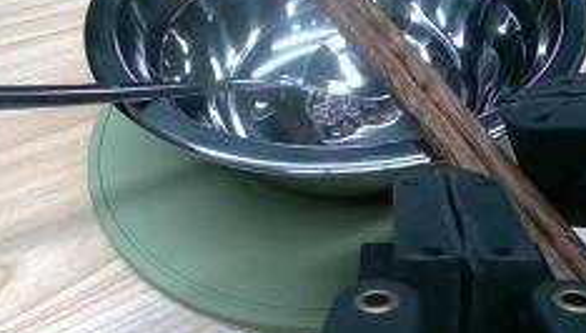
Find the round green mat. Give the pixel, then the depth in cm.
(x=209, y=249), 16.0 centimeters
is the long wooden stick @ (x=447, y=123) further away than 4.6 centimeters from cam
Yes
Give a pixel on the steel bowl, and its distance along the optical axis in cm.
(x=256, y=31), 19.5 centimeters
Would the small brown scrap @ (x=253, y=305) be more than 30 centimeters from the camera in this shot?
Small brown scrap not visible
